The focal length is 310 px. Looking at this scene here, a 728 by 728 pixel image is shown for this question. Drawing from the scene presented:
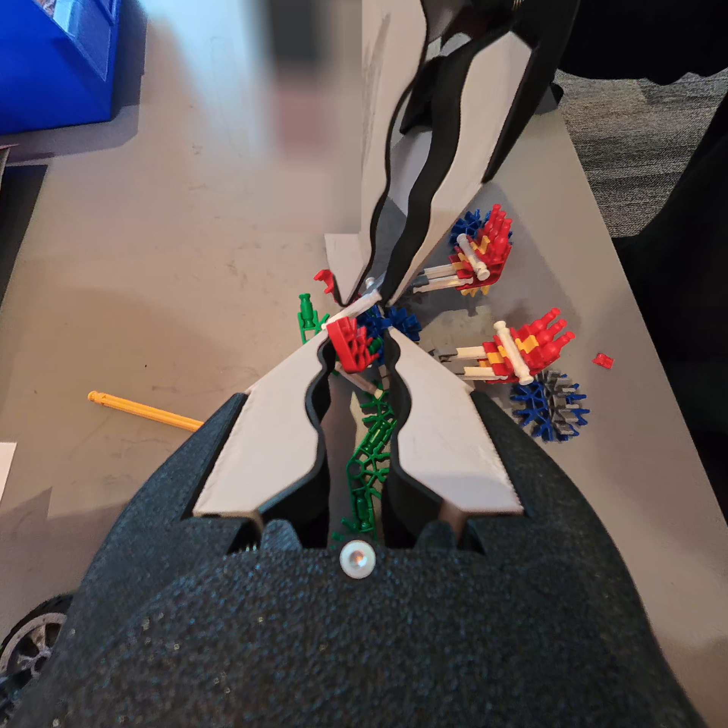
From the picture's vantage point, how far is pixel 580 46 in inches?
8.37

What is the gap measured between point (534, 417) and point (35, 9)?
35.1 cm

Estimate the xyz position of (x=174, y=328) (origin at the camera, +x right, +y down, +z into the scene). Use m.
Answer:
(-0.114, -0.021, 0.184)

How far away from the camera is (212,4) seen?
0.27 m

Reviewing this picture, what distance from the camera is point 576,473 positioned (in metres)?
0.16

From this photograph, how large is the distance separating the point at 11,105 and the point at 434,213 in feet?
1.02

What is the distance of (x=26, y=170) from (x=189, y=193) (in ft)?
0.41

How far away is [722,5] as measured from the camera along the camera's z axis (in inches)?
7.45

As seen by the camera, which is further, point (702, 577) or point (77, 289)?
point (77, 289)

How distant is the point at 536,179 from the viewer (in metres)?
0.21

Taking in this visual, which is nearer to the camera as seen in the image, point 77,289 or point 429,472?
point 429,472

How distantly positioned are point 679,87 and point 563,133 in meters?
1.80

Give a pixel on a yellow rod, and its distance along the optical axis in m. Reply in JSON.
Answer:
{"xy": [143, 411], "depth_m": 0.164}

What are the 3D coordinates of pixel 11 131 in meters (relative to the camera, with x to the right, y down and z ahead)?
(-0.264, -0.174, 0.228)

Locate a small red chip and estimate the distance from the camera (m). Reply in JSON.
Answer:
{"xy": [603, 360], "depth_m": 0.171}

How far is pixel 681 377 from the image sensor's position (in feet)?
0.58

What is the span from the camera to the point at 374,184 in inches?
4.18

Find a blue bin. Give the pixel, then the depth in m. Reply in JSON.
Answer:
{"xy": [55, 67], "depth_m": 0.194}

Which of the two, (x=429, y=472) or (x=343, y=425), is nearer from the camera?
(x=429, y=472)

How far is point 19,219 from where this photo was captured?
208 mm
